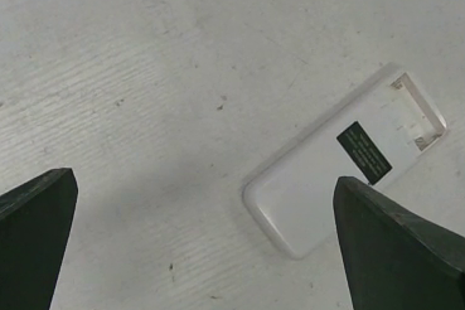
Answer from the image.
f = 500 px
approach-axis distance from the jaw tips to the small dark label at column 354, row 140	0.099 m.
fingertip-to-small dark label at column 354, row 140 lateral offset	0.083 m to the right.
